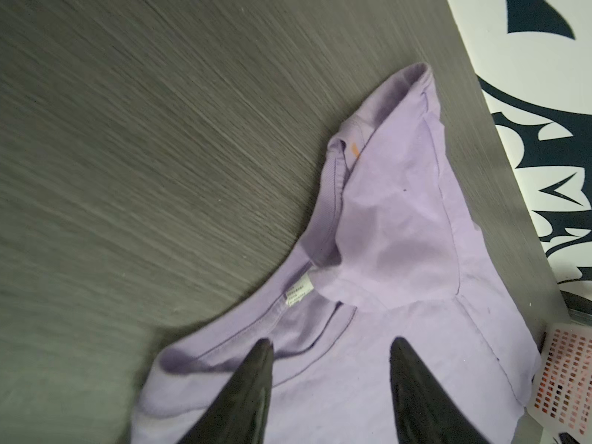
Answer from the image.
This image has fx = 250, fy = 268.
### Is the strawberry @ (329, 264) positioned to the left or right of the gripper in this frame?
not visible

